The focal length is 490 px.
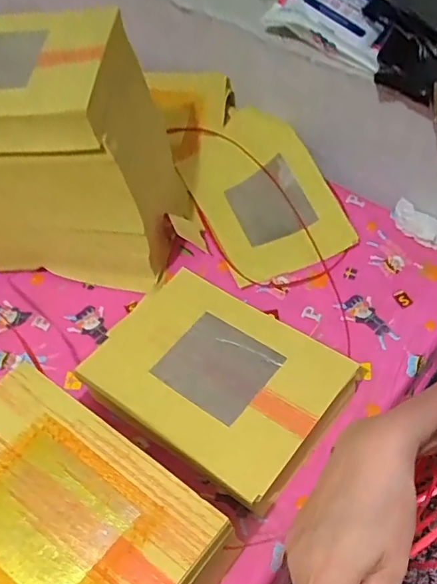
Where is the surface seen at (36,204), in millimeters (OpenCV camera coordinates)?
(-177, -74, 570)

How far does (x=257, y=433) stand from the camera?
1.432ft

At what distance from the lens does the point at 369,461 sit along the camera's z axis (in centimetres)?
25.0

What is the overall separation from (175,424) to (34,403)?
119 mm

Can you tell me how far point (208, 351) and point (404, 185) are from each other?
31.2 cm

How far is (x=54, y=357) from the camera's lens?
0.586 m

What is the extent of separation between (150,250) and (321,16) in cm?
31.1

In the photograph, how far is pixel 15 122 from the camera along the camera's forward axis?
51.9cm

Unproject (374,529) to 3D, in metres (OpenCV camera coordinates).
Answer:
(0.082, 0.124, 0.229)

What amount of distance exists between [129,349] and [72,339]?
111 mm

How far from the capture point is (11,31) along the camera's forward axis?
607 mm

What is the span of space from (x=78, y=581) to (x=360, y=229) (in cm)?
49.3

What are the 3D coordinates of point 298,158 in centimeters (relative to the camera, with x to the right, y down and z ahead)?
(10.6, -15.2, 67.5)

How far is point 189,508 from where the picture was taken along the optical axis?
34.6 cm

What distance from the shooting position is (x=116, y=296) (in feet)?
2.061

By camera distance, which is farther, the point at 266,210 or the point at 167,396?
the point at 266,210

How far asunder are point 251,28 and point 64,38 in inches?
8.20

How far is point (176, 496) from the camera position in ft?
1.159

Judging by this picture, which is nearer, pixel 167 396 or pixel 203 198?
pixel 167 396

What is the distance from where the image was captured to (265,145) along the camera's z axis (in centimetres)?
69.5
